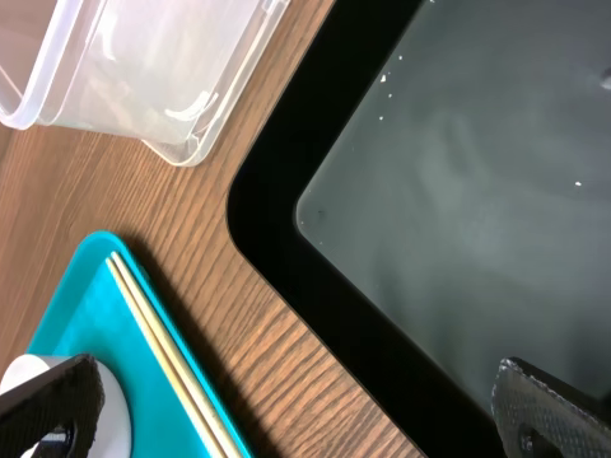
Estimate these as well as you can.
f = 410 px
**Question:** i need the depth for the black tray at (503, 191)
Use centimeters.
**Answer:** 16.4 cm.

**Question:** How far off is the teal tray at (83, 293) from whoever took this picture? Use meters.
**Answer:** Looks like 0.329 m.

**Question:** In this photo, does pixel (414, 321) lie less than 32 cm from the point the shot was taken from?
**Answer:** Yes

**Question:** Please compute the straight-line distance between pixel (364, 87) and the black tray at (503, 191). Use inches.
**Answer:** Around 3.1 in.

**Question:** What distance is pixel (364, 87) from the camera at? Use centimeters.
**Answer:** It's about 19.6 cm away.

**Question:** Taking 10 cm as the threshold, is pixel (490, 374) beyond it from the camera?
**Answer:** Yes

